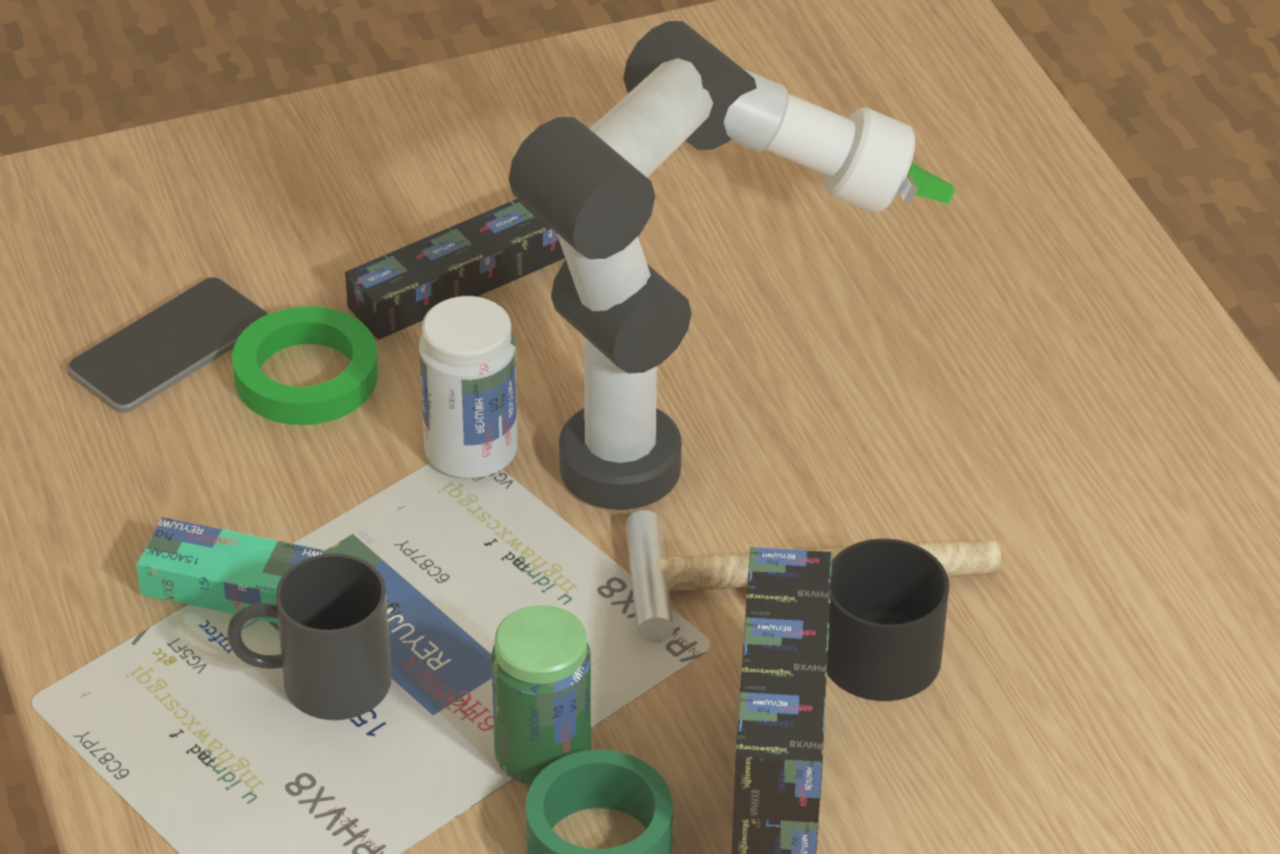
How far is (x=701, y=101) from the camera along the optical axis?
8.193 ft

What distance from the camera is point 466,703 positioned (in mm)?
2375

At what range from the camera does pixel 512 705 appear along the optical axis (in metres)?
2.263

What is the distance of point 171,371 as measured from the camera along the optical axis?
2.618m

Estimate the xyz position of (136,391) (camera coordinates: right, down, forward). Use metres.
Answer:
(-0.395, -0.028, 2.600)

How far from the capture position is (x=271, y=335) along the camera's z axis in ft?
8.632

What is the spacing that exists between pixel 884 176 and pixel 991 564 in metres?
0.322

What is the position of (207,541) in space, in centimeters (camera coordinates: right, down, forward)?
(-31.9, 8.4, 244.5)

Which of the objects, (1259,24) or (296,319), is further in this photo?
(1259,24)

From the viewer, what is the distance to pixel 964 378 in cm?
263.1

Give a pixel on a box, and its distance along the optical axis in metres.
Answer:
(450, 267), 2.663 metres

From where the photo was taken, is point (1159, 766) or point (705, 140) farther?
point (705, 140)

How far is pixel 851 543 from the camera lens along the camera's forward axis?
2.497m

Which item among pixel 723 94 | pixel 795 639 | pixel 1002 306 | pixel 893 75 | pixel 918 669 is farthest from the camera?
pixel 893 75

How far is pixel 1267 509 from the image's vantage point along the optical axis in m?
2.527

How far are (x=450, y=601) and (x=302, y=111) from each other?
0.604 meters

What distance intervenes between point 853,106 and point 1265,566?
0.623 metres

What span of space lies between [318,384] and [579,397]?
0.205 meters
